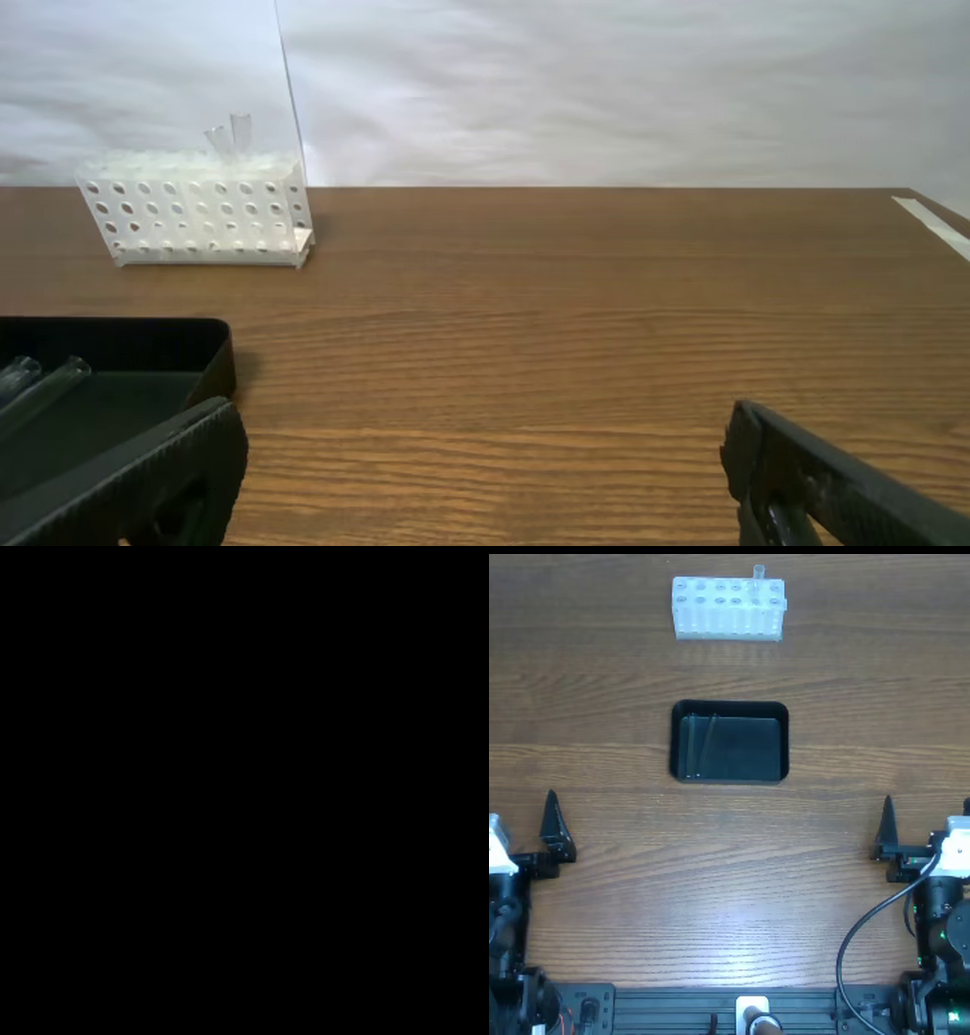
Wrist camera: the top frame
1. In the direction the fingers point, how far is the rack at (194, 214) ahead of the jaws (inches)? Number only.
13.5
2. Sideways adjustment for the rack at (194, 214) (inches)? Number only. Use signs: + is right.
-10.5
